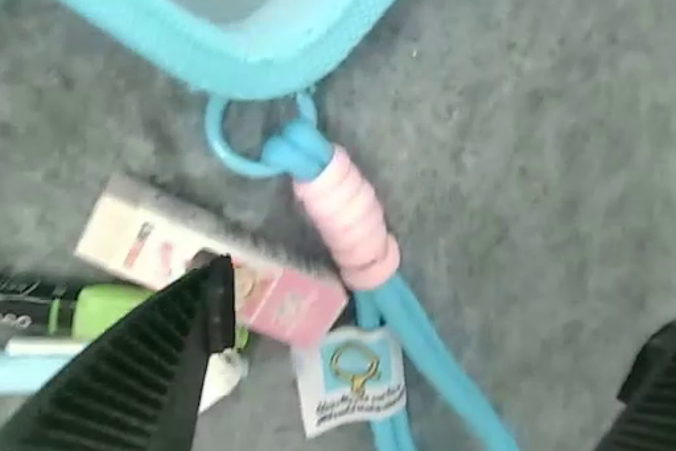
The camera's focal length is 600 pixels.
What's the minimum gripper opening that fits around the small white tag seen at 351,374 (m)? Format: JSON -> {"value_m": 0.030}
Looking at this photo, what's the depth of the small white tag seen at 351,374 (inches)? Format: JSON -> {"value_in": 6.6}
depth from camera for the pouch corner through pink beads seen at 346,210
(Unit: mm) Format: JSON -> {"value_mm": 141}
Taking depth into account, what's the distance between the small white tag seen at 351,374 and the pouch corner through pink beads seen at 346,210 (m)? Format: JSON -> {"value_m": 0.054}
